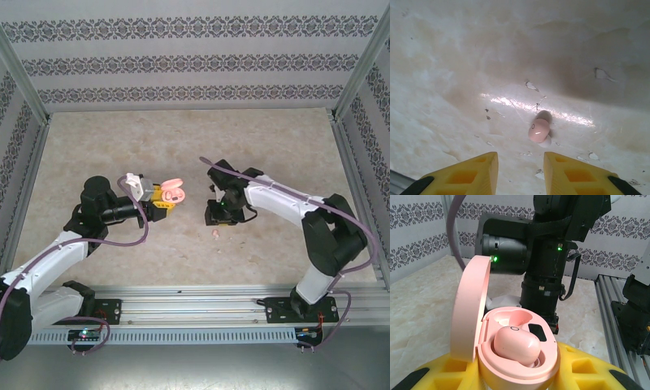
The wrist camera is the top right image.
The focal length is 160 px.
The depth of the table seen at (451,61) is 14.4cm.
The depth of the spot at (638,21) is 9.4cm.
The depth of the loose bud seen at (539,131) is 12.9cm.
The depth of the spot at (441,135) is 18.9cm.
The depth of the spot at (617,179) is 6.2cm.
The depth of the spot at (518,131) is 15.2cm.
